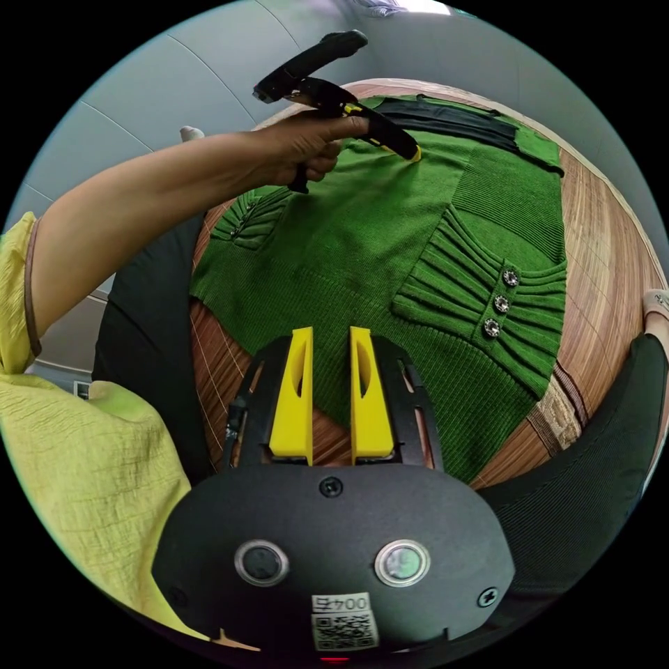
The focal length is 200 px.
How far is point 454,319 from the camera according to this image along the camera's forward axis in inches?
5.92

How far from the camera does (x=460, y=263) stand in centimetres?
16.0

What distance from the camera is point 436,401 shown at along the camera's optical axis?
5.82 inches

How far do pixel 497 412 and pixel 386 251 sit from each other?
18.3 cm

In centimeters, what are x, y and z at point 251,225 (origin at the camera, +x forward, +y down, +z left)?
(25.8, -17.8, 13.4)

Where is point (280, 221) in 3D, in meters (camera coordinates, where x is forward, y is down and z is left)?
(0.235, -0.163, 0.078)

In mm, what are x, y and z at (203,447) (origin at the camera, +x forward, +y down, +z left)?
(237, 171, 211)

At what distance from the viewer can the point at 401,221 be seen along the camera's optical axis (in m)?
0.186

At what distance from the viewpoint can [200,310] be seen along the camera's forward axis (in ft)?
0.947

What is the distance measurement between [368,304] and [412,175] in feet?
0.667

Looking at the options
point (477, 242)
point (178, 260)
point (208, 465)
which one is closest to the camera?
point (477, 242)

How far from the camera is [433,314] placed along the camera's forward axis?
0.157m

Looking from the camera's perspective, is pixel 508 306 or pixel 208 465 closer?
pixel 508 306

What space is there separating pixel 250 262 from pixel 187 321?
0.168 meters

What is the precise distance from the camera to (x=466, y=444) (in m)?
0.133

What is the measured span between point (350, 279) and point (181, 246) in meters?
0.359

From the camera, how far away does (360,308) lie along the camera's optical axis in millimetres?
182

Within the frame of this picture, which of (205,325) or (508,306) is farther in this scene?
(205,325)

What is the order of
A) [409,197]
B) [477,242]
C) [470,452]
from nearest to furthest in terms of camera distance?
[470,452]
[477,242]
[409,197]

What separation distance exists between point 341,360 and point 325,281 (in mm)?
82

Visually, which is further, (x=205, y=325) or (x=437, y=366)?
(x=205, y=325)

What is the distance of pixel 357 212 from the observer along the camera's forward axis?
204 millimetres

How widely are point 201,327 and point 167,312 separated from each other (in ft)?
0.223
